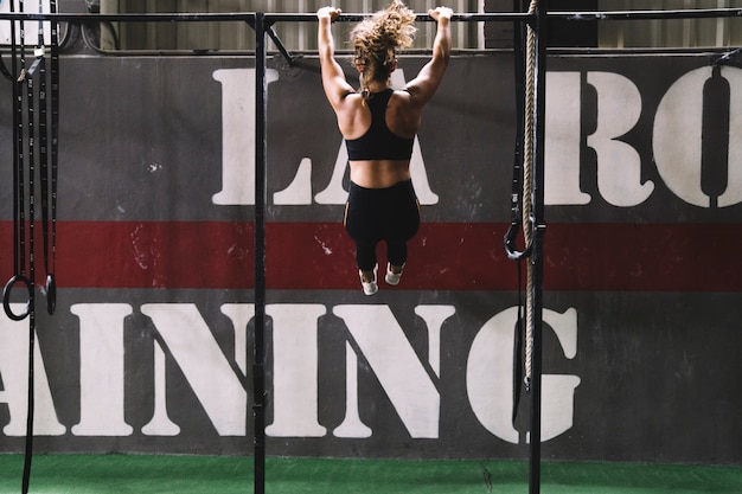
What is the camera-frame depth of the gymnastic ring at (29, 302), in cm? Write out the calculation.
Opposite edges: (17, 274), (17, 321)
Real size parallel to the image plane ~ 21.0 cm
Size in pixels = 321 - 274 = 47 px
Focal length ~ 650 px
Distance from the camera = focal length * real size / size in pixels = 650 * 21.0 / 47 = 290.4 cm
